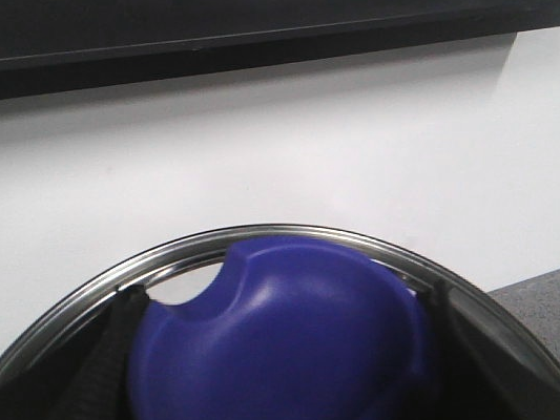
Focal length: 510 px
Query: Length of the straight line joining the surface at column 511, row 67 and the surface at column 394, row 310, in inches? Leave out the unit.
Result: 18.3
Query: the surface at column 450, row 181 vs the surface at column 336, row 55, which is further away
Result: surface at column 450, row 181
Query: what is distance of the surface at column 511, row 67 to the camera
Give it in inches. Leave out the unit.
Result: 19.2
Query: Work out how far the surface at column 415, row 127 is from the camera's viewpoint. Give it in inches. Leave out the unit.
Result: 18.7
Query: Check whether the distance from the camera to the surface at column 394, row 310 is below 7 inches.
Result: Yes.
